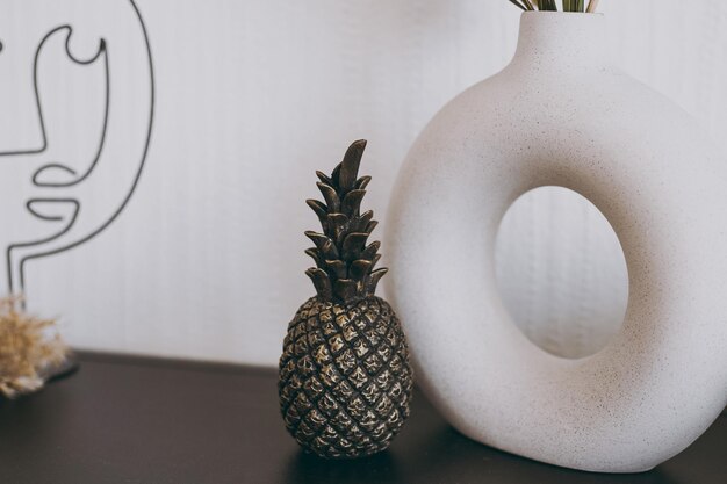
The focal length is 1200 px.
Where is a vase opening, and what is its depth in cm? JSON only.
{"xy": [561, 272], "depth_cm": 73.6}
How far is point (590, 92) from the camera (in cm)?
60.6
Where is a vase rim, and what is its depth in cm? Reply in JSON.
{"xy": [562, 42], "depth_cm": 61.8}
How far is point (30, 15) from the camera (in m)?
0.83
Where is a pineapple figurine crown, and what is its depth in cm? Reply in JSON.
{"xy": [344, 235], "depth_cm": 62.7}
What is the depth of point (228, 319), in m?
0.82
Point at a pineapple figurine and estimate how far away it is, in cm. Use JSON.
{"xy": [345, 333], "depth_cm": 61.6}
